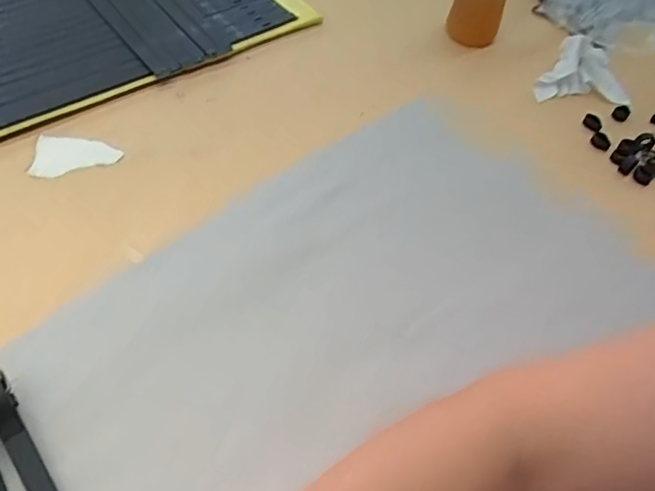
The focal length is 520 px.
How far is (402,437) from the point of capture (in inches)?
11.02

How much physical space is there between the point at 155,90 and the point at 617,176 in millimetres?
508

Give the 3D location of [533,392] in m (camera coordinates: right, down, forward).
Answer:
(0.104, 0.074, 0.261)

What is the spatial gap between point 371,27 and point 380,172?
14.94 inches

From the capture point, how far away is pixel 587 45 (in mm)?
700

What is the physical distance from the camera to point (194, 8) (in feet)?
2.12

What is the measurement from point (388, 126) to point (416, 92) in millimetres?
466

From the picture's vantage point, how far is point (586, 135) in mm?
616

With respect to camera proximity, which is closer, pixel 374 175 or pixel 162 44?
pixel 374 175

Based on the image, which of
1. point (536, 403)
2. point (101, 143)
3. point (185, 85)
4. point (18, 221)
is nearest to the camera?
point (536, 403)

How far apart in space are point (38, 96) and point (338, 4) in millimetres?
443

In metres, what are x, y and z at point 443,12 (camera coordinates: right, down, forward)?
(0.138, -0.275, 0.612)

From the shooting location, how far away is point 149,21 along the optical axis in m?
0.63

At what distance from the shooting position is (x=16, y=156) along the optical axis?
1.627ft

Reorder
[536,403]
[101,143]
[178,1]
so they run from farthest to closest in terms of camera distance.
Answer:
[178,1], [101,143], [536,403]

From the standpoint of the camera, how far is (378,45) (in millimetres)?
806

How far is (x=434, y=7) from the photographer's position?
0.61 m

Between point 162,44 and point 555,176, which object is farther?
point 162,44

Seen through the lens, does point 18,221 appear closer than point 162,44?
Yes

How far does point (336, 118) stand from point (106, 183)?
0.26 meters

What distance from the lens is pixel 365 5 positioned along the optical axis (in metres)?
0.74

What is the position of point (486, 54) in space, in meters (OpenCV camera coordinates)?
(0.231, -0.277, 0.752)

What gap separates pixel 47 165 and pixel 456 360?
16.45 inches
